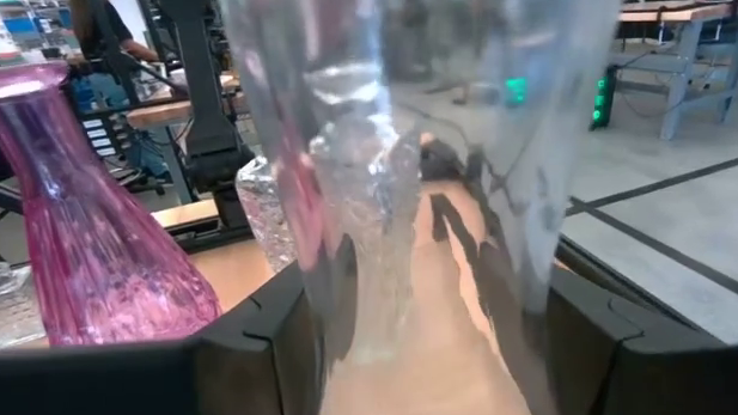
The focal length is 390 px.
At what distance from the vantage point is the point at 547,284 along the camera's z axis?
8.5 cm

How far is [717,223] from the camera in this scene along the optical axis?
5.826 ft

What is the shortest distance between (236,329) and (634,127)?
137.00 inches

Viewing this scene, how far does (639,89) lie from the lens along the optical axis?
10.244ft

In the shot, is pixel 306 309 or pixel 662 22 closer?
pixel 306 309

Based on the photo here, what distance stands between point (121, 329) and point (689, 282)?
191.8 cm

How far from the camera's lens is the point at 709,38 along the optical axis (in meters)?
2.591

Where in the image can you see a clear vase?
[422,170]

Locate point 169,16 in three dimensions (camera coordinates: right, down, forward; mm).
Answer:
(-282, -271, 544)

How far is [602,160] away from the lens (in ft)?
8.024

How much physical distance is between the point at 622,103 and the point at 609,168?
1224 mm

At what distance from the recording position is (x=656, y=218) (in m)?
1.870

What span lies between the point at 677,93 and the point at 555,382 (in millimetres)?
3279

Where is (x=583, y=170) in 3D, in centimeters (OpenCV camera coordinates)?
(132.9, -23.0, 237.1)

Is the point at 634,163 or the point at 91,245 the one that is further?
the point at 634,163

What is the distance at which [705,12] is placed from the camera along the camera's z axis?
2.306 metres

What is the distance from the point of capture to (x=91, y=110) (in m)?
1.628

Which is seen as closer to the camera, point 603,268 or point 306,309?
point 306,309
